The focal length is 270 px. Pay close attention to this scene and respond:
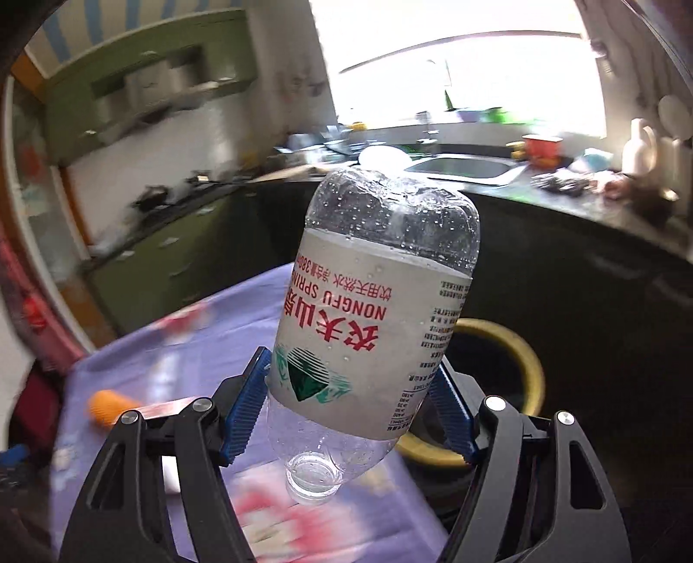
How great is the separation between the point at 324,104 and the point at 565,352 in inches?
70.49

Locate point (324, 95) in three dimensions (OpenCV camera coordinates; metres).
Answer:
(-0.121, -1.218, 1.394)

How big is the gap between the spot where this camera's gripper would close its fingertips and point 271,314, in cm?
34.1

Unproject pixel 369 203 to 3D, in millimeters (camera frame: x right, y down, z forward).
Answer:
(9, -29, 92)

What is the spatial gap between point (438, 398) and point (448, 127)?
125.4 centimetres

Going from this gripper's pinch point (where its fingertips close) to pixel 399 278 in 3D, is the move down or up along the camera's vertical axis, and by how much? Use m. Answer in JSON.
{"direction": "up", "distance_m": 0.039}

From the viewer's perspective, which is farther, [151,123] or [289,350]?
[151,123]

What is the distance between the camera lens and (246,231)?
73.17 inches

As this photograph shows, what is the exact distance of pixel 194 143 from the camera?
178.4 centimetres

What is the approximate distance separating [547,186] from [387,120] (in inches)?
42.53

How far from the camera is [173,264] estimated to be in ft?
5.180

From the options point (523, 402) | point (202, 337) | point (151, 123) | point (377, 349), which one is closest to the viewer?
point (377, 349)

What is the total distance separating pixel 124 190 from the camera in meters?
1.508

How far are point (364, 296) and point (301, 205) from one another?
1.165 metres

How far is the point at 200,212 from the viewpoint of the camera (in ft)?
5.281

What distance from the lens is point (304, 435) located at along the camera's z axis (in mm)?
90

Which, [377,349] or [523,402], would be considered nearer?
[377,349]

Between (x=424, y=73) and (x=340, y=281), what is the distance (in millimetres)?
1420

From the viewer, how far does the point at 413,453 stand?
250 mm

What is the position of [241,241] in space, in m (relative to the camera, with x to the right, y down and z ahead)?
(-0.752, -0.325, 1.861)

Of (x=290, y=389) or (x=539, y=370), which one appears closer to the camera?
(x=290, y=389)

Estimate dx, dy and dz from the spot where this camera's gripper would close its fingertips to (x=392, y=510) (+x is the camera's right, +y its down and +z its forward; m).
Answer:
(0.041, 0.157, 0.036)

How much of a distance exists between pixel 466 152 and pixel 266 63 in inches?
68.46

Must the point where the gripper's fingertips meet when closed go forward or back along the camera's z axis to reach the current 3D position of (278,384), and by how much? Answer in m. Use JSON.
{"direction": "back", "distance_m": 0.033}

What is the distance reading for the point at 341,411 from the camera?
0.085 m

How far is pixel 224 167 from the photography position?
6.637 ft

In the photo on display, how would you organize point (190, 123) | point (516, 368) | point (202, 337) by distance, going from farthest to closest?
1. point (190, 123)
2. point (202, 337)
3. point (516, 368)
